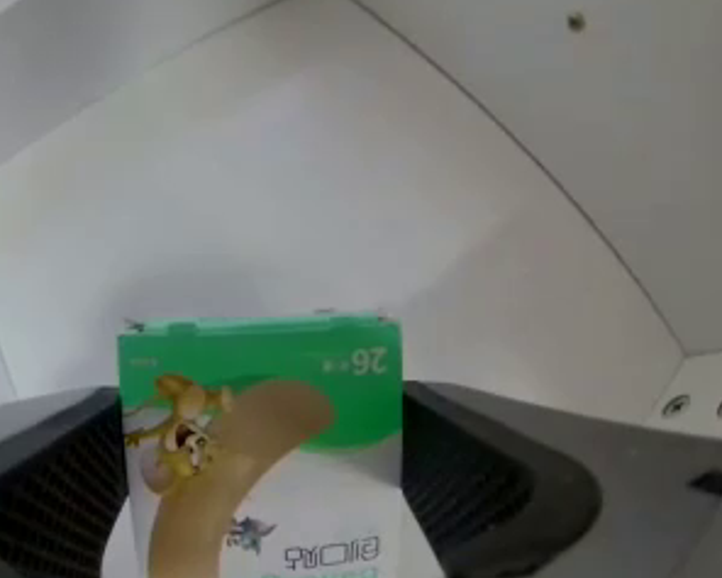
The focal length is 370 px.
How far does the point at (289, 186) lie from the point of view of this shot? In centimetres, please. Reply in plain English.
Looks like 17.3 centimeters.
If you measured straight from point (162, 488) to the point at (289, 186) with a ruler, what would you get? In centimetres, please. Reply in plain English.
Approximately 13.9 centimeters.
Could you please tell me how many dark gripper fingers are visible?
There are two dark gripper fingers visible.
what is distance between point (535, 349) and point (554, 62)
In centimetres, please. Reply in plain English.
Just about 13.0 centimeters.
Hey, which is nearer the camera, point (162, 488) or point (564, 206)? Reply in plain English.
The nearer one is point (162, 488).
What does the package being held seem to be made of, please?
Thin cardboard
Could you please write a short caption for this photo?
A gripper holds a green and white package with cartoon characters on it in front of plain white panels.
